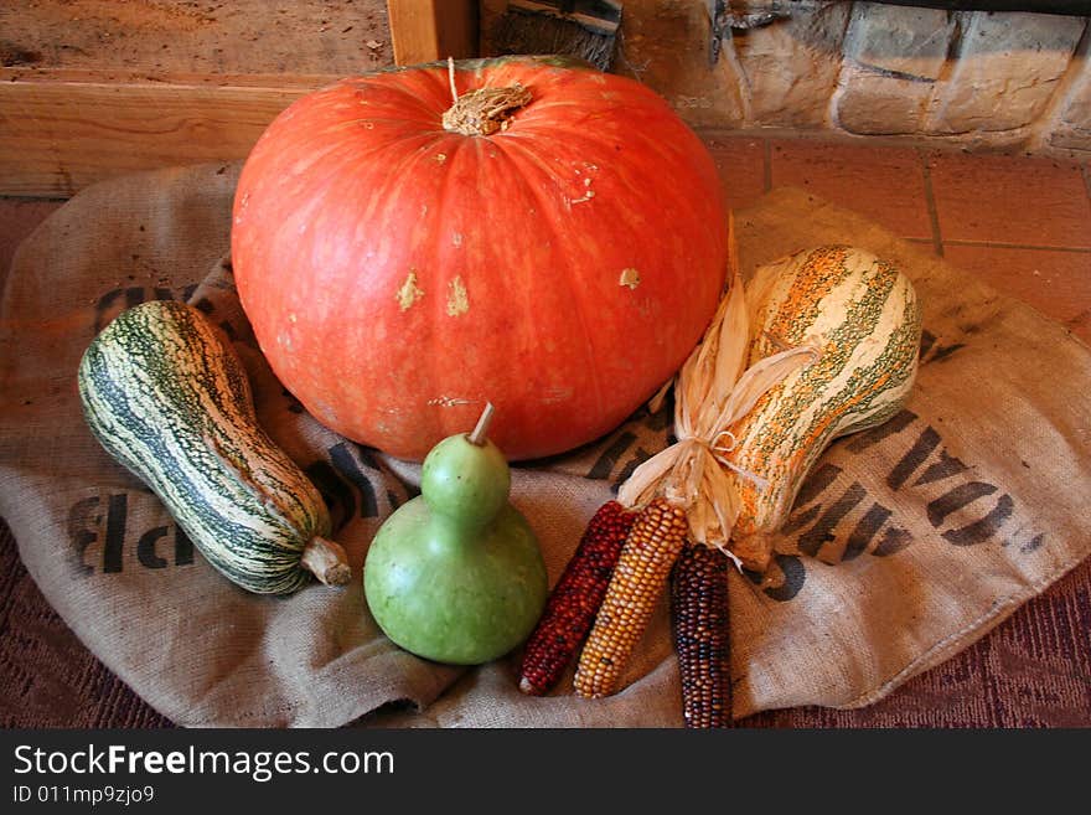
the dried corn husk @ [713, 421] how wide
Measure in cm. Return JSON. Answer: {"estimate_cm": 8.5}
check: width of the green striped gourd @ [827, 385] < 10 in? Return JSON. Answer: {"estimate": true}
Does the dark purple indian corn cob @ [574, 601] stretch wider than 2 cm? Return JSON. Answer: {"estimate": true}
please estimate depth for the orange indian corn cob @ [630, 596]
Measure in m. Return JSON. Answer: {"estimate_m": 1.058}
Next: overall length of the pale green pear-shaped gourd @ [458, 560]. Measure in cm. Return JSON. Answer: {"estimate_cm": 18.1}
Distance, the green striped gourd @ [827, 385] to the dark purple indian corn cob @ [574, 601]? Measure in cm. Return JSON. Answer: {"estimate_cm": 26.8}
